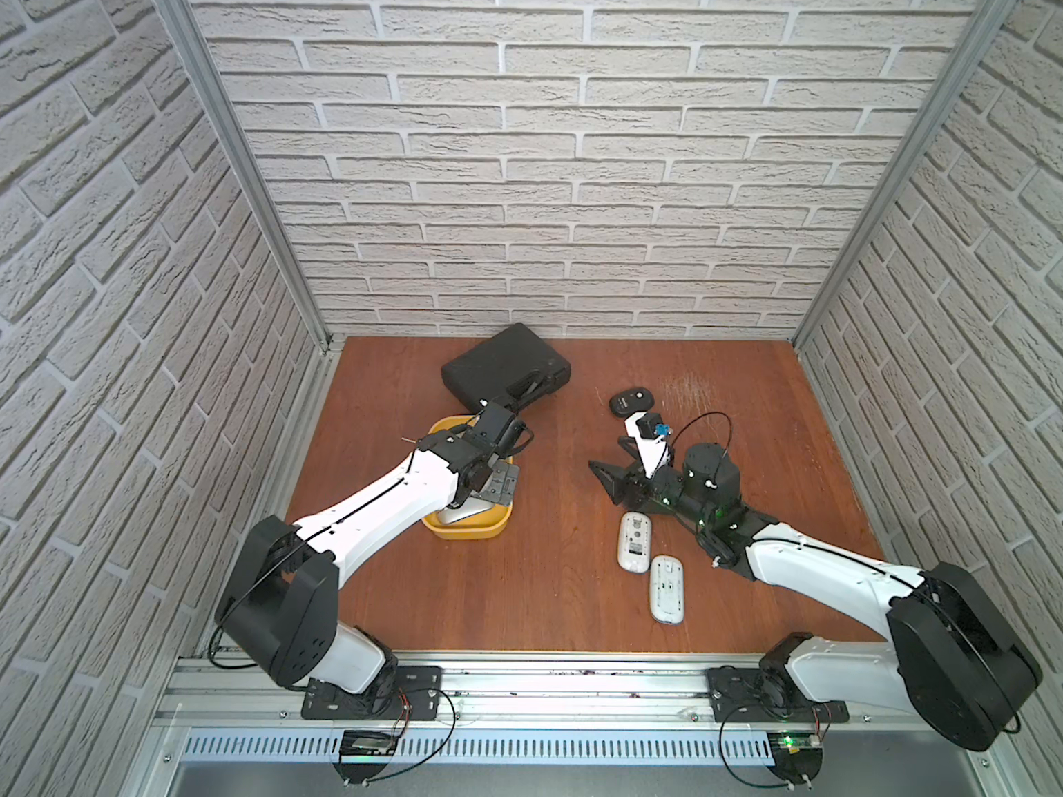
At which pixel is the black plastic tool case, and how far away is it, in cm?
(511, 368), 109.4 cm
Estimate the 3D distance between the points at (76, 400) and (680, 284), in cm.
106.7
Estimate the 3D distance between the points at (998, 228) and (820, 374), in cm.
50.5
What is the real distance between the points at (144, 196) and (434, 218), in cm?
47.7
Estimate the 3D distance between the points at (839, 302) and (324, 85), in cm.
111.2
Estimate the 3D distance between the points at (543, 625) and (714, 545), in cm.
33.6
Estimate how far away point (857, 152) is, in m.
0.916
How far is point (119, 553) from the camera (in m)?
0.659
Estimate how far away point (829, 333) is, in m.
1.160
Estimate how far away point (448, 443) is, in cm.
61.9
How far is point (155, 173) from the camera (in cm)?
71.2
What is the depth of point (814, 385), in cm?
121.2
